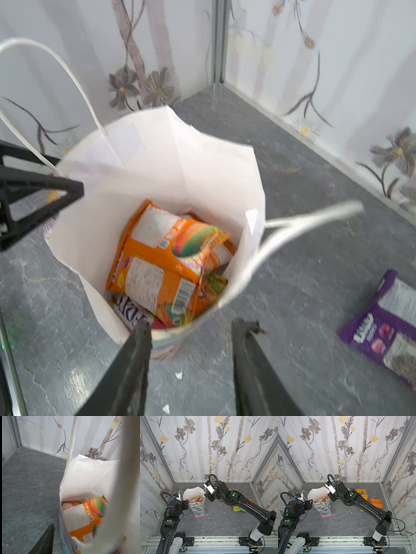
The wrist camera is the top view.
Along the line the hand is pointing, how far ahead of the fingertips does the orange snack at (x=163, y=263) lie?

That'd be 6.3 in.

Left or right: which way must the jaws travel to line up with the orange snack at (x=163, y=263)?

Looks like left.

